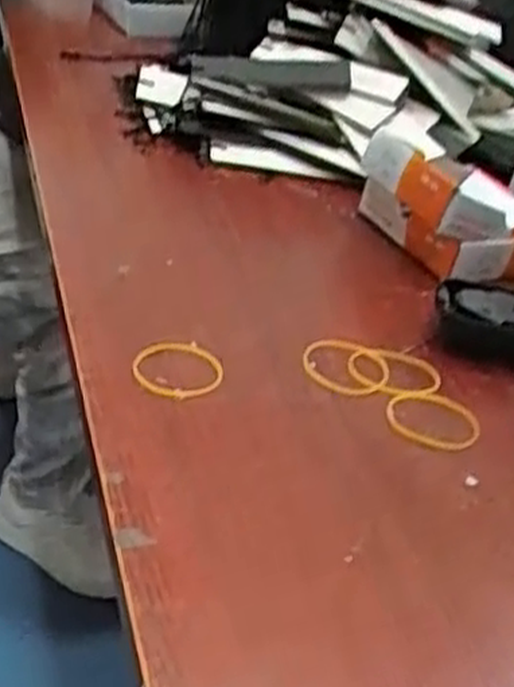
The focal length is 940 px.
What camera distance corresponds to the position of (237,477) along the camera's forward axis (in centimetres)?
43.1

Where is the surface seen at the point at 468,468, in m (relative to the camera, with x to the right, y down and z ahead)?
(0.106, 0.064, 0.481)

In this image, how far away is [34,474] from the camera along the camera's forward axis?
1247 mm

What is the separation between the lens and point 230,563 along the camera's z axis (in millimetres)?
387

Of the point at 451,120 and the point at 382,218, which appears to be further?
the point at 451,120

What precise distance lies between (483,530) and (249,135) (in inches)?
16.53

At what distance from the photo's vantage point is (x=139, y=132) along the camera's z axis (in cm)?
77.7

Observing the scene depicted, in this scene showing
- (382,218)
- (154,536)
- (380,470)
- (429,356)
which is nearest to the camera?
(154,536)

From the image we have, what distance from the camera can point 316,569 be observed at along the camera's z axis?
396 mm

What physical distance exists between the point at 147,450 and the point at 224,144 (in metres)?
0.377

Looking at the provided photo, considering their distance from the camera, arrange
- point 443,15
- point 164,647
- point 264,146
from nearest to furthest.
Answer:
point 164,647
point 264,146
point 443,15

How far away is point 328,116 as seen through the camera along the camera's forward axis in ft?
2.584

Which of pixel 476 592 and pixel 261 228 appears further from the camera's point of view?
pixel 261 228

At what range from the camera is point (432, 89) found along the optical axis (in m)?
0.818

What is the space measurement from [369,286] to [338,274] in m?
0.025

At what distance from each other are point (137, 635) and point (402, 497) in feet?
0.516

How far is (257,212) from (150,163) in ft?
0.349

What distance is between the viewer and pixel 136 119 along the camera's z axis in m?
0.782

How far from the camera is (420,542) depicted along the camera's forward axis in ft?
1.393

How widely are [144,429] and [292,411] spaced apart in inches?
3.19

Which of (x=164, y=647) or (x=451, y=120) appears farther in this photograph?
(x=451, y=120)

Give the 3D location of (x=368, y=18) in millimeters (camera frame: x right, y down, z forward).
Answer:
(87, -260, 822)

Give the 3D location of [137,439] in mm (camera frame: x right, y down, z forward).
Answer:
(-57, 46, 445)
